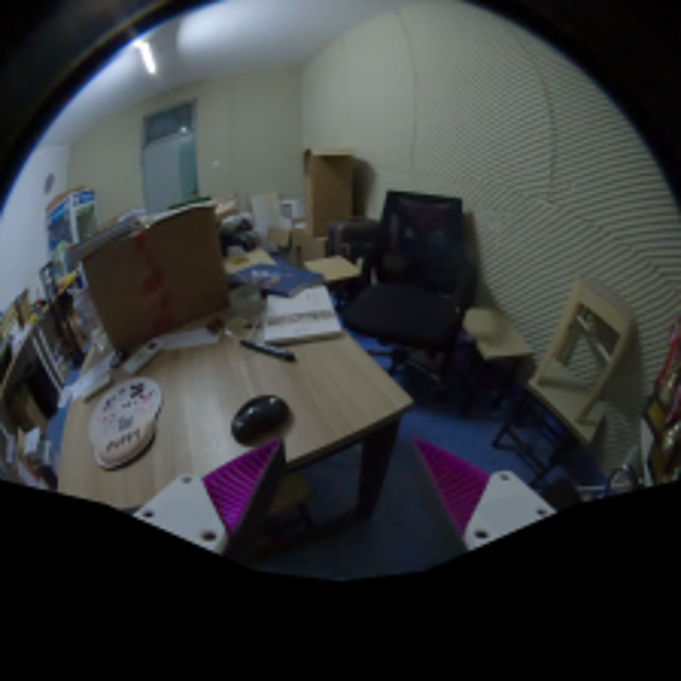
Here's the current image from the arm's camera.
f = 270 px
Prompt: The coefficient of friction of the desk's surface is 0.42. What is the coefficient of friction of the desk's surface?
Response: The desk's surface has a coefficient of friction of 0.42.

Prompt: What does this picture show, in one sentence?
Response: It shows a wide-angle view of a cluttered room, with an open two-fingered gripper in front of a wooden desk that holds a black mouse and other items.

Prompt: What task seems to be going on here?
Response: Possibly picking up the mouse

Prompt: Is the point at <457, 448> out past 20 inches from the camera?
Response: yep

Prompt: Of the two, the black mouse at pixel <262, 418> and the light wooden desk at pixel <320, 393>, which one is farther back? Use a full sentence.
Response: Of the black mouse at pixel <262, 418> and the light wooden desk at pixel <320, 393>, the one sitting further away is the light wooden desk.

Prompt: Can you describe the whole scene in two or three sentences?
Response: A gripper with purple ribbed fingers reaches toward a light wooden desk in a cluttered room. On the desk are a black mouse, a pen, a book, a rounded pale item with printed designs and a large brown cardboard piece. A black office chair and wooden seats stand along a textured pale wall, above a blue floor.

